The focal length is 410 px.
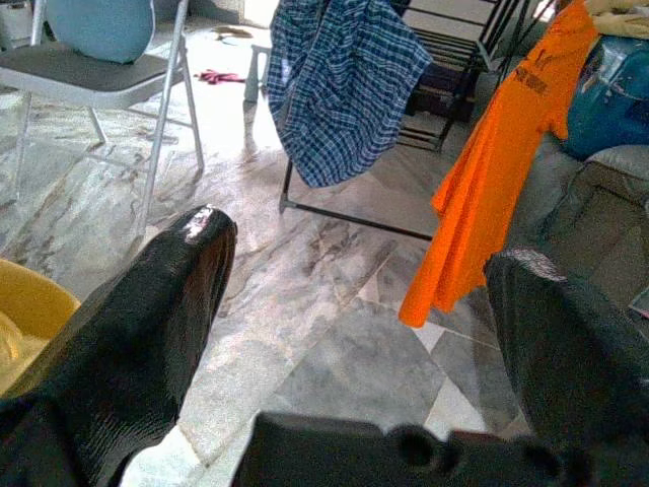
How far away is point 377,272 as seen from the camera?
1095 millimetres

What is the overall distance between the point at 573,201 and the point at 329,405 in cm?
65.8

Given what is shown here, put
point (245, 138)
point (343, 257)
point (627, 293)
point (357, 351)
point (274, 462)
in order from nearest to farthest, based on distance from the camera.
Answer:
point (274, 462) < point (627, 293) < point (357, 351) < point (343, 257) < point (245, 138)

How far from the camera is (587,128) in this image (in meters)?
0.897

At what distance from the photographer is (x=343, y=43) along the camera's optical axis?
649mm

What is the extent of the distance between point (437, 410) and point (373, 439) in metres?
0.858

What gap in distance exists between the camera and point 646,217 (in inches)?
26.86

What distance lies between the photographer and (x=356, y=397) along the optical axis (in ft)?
2.712

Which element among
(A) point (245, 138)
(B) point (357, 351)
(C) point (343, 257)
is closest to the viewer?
(B) point (357, 351)

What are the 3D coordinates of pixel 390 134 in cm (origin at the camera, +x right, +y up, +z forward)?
(10.7, 16.8, 65.5)

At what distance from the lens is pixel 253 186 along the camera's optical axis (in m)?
1.306

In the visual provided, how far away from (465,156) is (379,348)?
465 mm

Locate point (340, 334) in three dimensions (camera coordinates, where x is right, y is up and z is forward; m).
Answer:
(0.038, -0.214, 0.931)

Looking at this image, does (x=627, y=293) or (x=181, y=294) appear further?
(x=627, y=293)

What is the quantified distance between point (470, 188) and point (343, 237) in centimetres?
53.7

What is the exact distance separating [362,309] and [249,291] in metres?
0.274

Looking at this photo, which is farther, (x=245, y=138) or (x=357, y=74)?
(x=245, y=138)

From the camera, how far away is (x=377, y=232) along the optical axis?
3.986 ft

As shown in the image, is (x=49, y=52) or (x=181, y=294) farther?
(x=49, y=52)

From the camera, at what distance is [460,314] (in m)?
1.024

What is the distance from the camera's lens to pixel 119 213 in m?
1.112

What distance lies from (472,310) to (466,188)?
0.471m

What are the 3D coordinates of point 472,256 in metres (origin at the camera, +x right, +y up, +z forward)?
(0.284, -0.031, 0.787)
